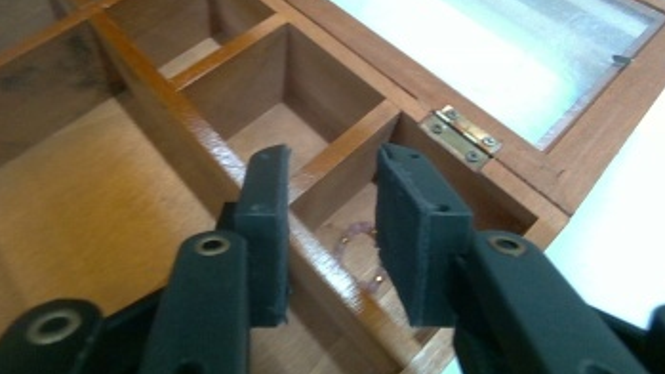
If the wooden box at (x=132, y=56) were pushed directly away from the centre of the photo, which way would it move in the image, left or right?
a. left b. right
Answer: a
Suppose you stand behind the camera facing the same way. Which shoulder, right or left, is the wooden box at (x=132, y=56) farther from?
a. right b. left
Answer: a
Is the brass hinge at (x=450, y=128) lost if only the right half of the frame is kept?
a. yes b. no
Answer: b
